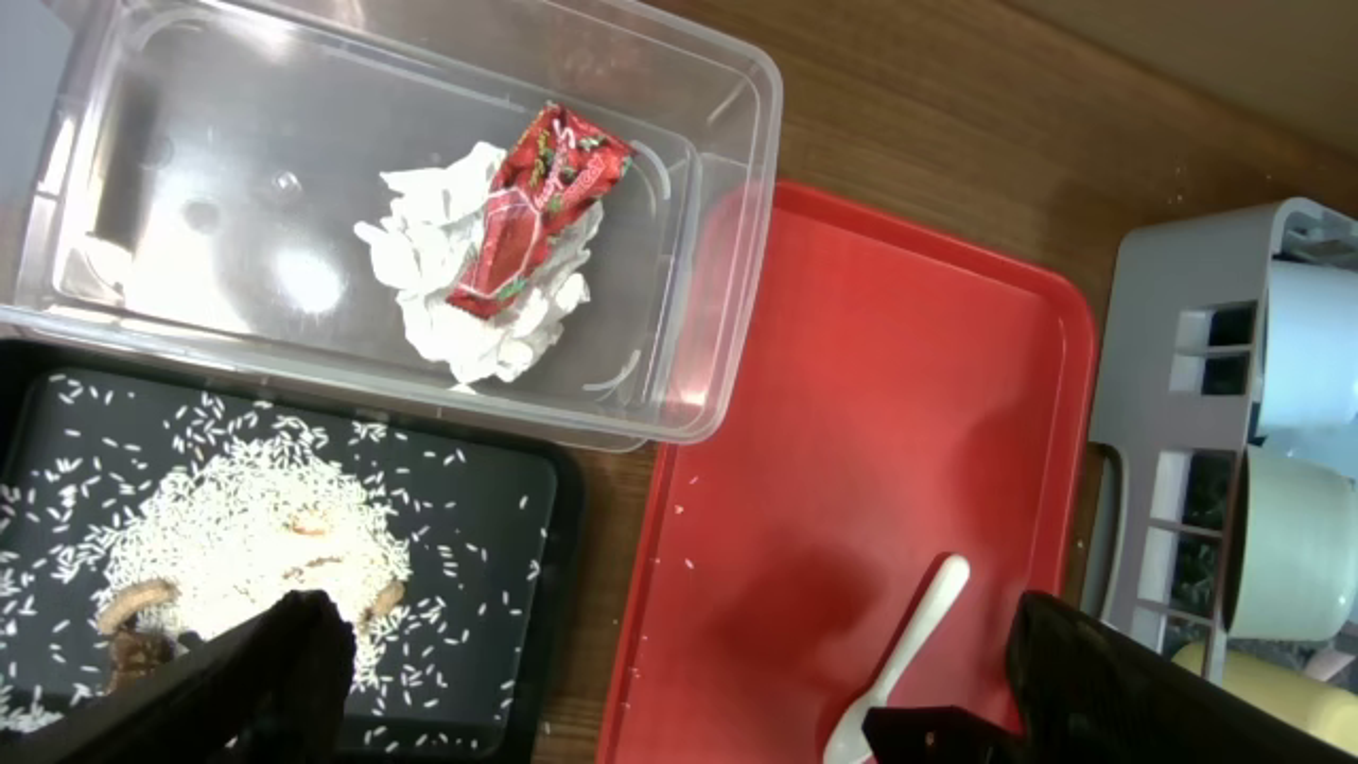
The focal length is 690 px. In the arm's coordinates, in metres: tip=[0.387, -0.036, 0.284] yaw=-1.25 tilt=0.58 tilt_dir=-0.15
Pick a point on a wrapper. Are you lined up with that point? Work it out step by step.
Wrapper: at (531, 202)
Where the gripper would land: (521, 474)
Offset right in the image ≈ -0.001 m
Offset up in the image ≈ 0.139 m
Image right, in the arm's axes = (cos(yaw), sin(yaw)) = (cos(-1.25), sin(-1.25)) = (0.315, -0.949)
Image up, in the arm's axes = (-sin(yaw), cos(yaw)) = (0.949, 0.315)
Move = offset right × image right + offset up × image up = -0.001 × (0.315, -0.949) + 0.139 × (0.949, 0.315) = (0.132, 0.045) m
Goal = tip + move = (0.387, -0.036) + (0.132, 0.045) = (0.519, 0.009) m
Length of the move = √(0.132² + 0.045²) = 0.139 m
Lined up (within 0.02 m)? 0.139 ≥ 0.02, so no
